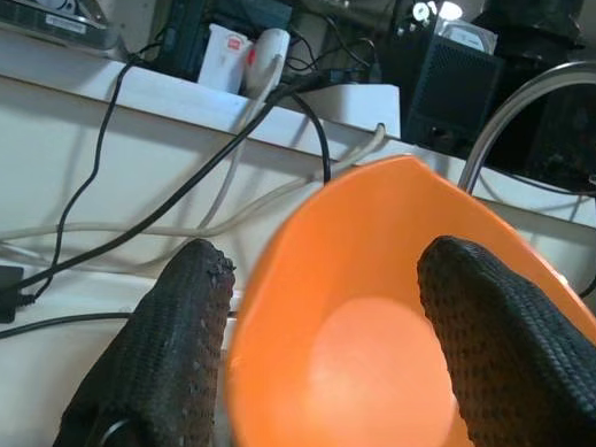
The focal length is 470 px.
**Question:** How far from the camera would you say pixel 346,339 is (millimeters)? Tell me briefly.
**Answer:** The depth is 216 millimetres.

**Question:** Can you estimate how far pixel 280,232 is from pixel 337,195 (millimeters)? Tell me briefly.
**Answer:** Somewhere around 37 millimetres.

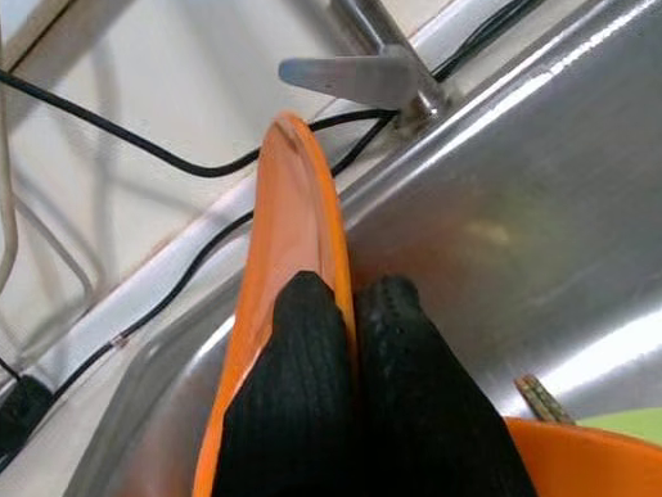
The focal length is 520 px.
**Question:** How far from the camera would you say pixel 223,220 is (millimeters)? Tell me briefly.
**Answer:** The depth is 392 millimetres.

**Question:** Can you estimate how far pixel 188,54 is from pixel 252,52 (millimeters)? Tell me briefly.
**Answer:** Somewhere around 45 millimetres.

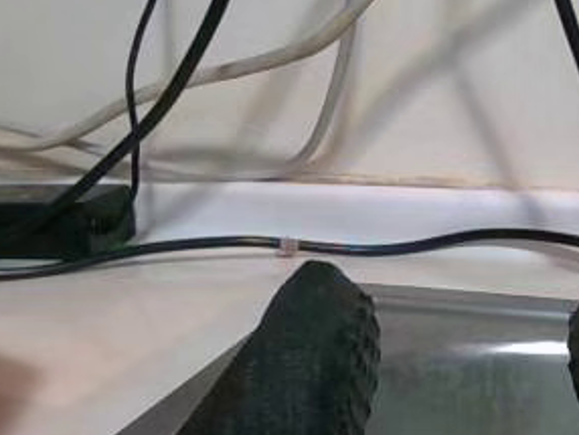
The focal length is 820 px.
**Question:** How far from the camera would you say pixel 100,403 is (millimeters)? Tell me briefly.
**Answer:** The depth is 299 millimetres.

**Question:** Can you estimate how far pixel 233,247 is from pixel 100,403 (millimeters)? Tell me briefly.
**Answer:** Somewhere around 175 millimetres.

